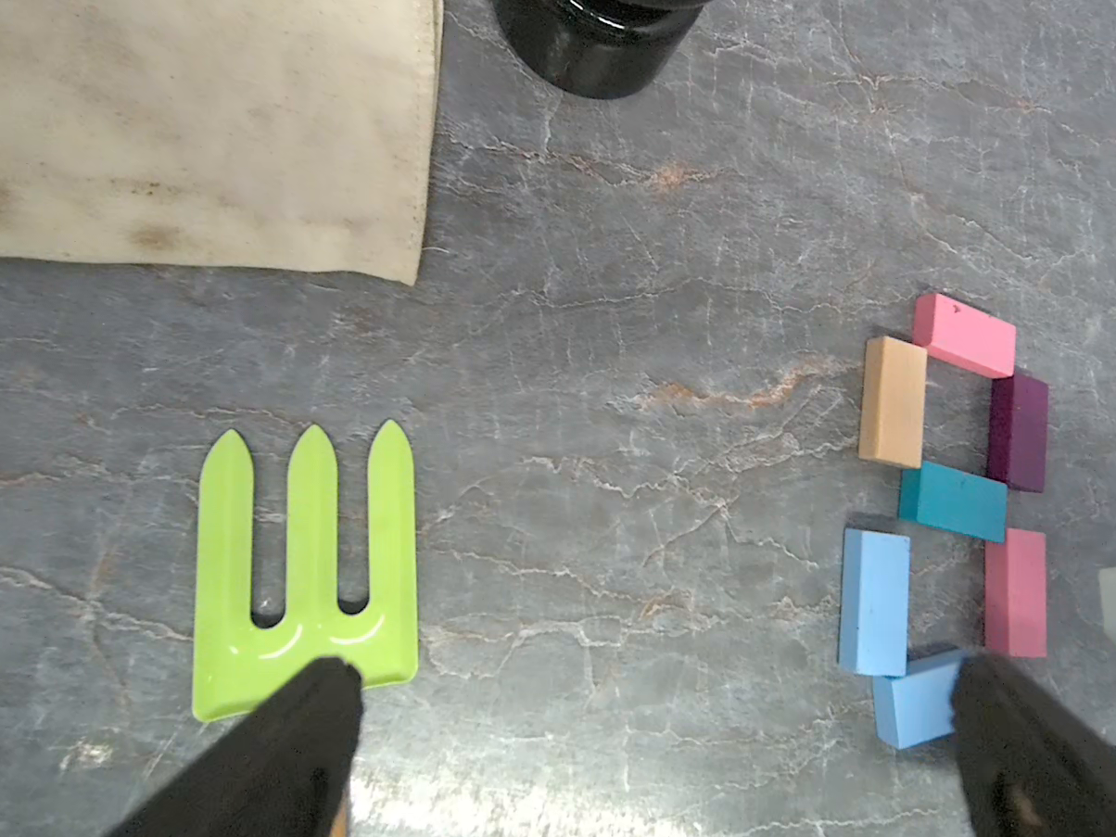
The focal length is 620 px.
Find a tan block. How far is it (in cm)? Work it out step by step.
Location: (892, 416)
Edge pixels: (889, 464), (897, 339)
Apparent size = √((897 - 889)² + (464 - 339)²) = 125 px
True size ≈ 6.0 cm
Distance from the camera = focal length · true size / apparent size = 620 · 6.0 / 125 = 29.8 cm
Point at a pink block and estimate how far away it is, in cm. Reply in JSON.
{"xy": [960, 335], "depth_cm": 34.2}
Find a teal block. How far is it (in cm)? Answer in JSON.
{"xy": [954, 500], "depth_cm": 32.4}
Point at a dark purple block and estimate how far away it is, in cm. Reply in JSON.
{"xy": [1021, 397], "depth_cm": 35.3}
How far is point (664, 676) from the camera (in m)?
0.267
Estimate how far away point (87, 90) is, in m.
0.215
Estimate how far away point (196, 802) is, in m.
0.067
